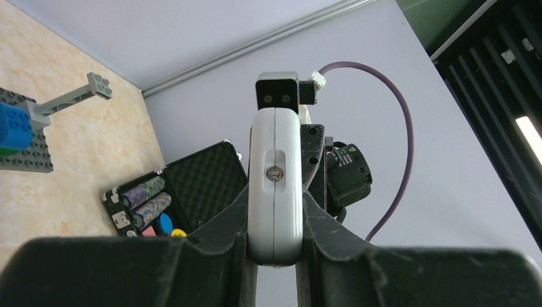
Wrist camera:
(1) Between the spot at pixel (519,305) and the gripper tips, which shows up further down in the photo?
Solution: The spot at pixel (519,305)
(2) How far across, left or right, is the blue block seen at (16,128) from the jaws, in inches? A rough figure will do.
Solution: Left: 13in
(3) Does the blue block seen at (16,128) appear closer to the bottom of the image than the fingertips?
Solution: No
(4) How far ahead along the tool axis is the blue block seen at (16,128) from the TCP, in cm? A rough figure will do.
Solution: Roughly 17cm
